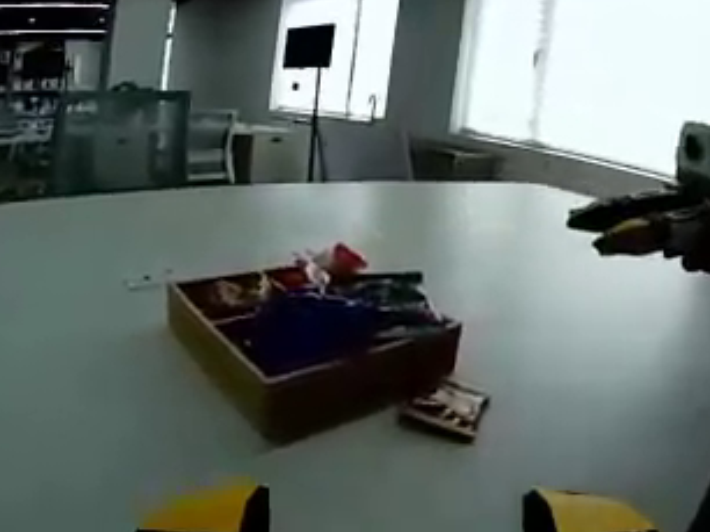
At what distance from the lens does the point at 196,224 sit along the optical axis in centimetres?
84.0

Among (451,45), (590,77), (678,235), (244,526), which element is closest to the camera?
(244,526)

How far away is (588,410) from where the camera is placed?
383mm

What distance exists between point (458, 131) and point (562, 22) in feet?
3.21

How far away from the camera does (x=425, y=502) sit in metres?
0.28

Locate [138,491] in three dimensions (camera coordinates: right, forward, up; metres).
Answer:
(-0.134, 0.254, -0.136)

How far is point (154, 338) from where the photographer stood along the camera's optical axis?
439 millimetres

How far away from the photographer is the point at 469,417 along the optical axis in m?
0.36

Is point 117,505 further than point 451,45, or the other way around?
point 451,45

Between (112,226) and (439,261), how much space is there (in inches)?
22.20

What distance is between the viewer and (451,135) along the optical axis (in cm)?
300.4

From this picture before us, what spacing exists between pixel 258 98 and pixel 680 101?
386.1 centimetres

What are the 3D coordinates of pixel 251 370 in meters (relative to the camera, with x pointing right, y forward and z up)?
(-0.072, 0.326, -0.071)

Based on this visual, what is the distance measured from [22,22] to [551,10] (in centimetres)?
594.8

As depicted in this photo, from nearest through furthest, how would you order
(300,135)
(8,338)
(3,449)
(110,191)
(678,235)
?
(3,449)
(678,235)
(8,338)
(110,191)
(300,135)

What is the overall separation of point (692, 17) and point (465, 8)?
145.5cm

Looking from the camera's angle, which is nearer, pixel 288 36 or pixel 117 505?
pixel 117 505

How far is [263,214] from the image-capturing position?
0.95m

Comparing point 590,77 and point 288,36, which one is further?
point 288,36

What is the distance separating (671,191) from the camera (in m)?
0.38

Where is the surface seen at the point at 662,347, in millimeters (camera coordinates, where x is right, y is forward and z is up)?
(379, 513, -102)

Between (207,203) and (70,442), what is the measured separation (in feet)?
2.59

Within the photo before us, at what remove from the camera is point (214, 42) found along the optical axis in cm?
537.6
